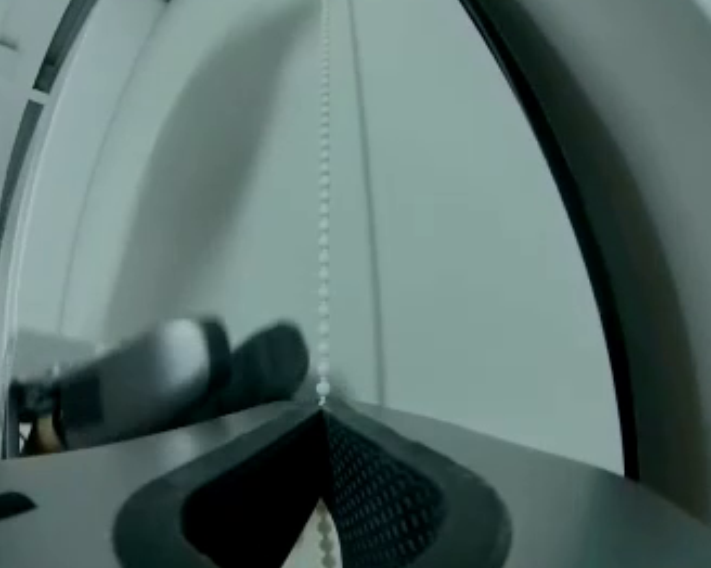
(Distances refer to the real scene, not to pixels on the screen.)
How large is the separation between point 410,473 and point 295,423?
0.041 meters

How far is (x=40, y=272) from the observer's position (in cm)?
48.3

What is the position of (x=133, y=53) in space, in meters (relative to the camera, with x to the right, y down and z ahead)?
(-0.671, -0.685, 0.714)

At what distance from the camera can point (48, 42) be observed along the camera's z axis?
891mm

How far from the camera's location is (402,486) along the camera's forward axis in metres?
0.075

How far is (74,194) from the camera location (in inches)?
22.04

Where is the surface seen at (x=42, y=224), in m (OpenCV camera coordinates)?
(-0.635, -0.101, 0.494)

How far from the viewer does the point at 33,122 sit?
4.219 ft

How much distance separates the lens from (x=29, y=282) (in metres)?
0.462

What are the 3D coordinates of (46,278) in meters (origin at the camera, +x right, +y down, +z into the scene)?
(-0.605, 0.009, 0.494)

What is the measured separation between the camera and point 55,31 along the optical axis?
2.860ft

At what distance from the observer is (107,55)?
63.9 centimetres

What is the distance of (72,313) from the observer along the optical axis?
19.45 inches
